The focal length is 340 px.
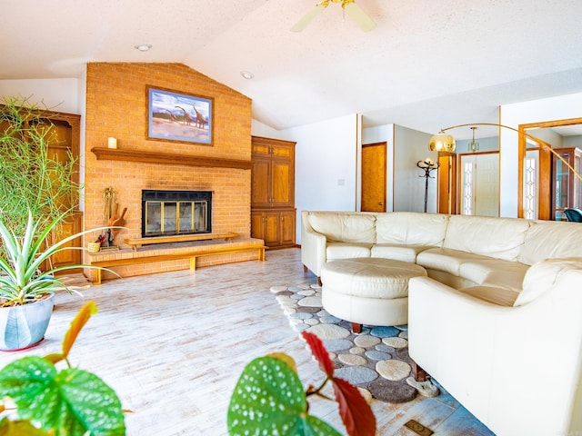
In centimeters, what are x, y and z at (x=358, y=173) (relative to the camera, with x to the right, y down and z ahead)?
(121, -79, 604)

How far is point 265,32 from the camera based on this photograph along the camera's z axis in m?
4.01

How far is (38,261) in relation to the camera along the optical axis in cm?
231

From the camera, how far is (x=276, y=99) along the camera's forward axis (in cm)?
582

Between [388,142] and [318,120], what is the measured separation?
54.2 inches

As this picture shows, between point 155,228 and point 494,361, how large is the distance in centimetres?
457

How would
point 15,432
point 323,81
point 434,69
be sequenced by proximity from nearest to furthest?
point 15,432
point 434,69
point 323,81

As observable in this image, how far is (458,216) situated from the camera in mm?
4051

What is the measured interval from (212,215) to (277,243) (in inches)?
65.3

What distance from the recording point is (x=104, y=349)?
2.38 m

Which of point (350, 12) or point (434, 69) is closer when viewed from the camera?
point (350, 12)

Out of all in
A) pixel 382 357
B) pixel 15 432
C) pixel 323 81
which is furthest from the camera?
pixel 323 81

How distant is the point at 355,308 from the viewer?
2645 mm

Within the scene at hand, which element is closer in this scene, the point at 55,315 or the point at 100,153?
the point at 55,315

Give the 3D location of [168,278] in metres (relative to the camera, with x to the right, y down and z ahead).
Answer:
(-1.59, 0.79, 4.42)

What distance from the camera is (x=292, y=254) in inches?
243

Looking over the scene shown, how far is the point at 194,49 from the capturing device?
4609 millimetres

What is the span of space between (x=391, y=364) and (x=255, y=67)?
4269mm

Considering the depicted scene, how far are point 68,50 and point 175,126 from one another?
160 cm

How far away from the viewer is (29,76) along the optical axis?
4.40 m

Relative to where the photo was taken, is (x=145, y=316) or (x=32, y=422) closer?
(x=32, y=422)

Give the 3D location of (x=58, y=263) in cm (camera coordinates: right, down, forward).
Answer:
(-312, 62, 455)

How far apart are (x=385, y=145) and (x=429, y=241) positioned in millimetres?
2744
